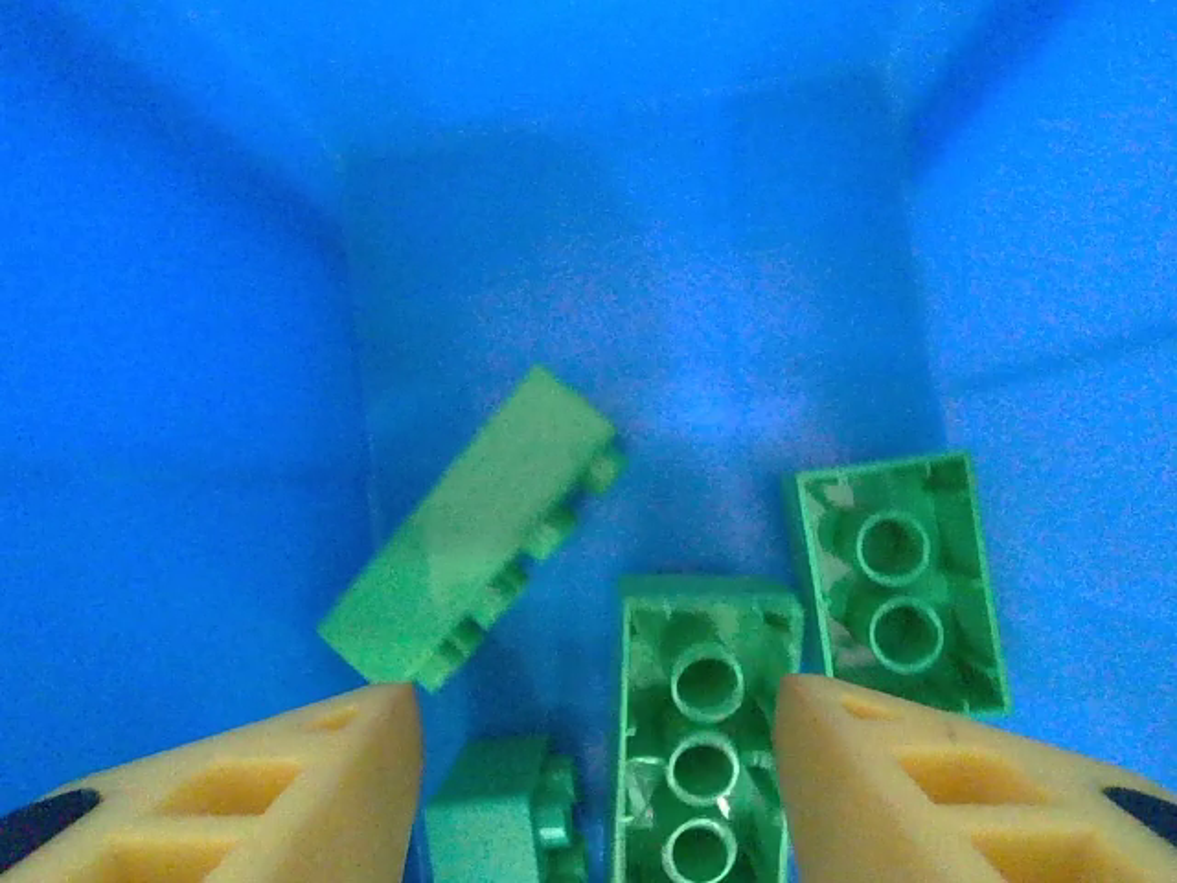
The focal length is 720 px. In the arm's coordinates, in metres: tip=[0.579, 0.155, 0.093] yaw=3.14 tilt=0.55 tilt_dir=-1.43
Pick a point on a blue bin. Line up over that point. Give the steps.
Blue bin: pixel (848, 230)
Spot straight below the gripper: (615, 661)
Offset right in the picture ≈ 0.051 m
Offset up in the picture ≈ 0.085 m
Picture right, in the arm's axes = (cos(yaw), sin(yaw)) = (cos(3.14), sin(3.14)) = (-1.000, 0.002)
Picture up, in the arm's axes = (-sin(yaw), cos(yaw)) = (-0.002, -1.000)
Move = offset right · picture right + offset up · picture up = 0.051 · (-1.000, 0.002) + 0.085 · (-0.002, -1.000) = (-0.051, -0.085) m
Target = tip + move = (0.579, 0.155) + (-0.051, -0.085) = (0.528, 0.070) m
Distance to move = √((-0.051)² + (-0.085)²) = 0.099 m
Lined up already (within 0.02 m)? 0.099 ≥ 0.02, so no
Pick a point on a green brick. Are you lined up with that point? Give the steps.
Green brick: pixel (501, 814)
Spot straight below the gripper: (615, 661)
Offset right in the picture ≈ -0.021 m
Offset up in the picture ≈ -0.026 m
Picture right, in the arm's axes = (cos(yaw), sin(yaw)) = (cos(3.14), sin(3.14)) = (-1.000, 0.002)
Picture up, in the arm's axes = (-sin(yaw), cos(yaw)) = (-0.002, -1.000)
Move = offset right · picture right + offset up · picture up = -0.021 · (-1.000, 0.002) + (-0.026) · (-0.002, -1.000) = (0.021, 0.026) m
Target = tip + move = (0.579, 0.155) + (0.021, 0.026) = (0.600, 0.181) m
Distance to move = √(0.021² + 0.026²) = 0.033 m
Lined up (within 0.02 m)? 0.033 ≥ 0.02, so no
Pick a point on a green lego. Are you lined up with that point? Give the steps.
Green lego: pixel (411, 620)
Spot straight below the gripper: (615, 661)
Offset right in the picture ≈ -0.036 m
Offset up in the picture ≈ 0.007 m
Picture right, in the arm's axes = (cos(yaw), sin(yaw)) = (cos(3.14), sin(3.14)) = (-1.000, 0.002)
Picture up, in the arm's axes = (-sin(yaw), cos(yaw)) = (-0.002, -1.000)
Move = offset right · picture right + offset up · picture up = -0.036 · (-1.000, 0.002) + 0.007 · (-0.002, -1.000) = (0.036, -0.007) m
Target = tip + move = (0.579, 0.155) + (0.036, -0.007) = (0.615, 0.148) m
Distance to move = √(0.036² + (-0.007)²) = 0.037 m
Lined up (within 0.02 m)? 0.037 ≥ 0.02, so no
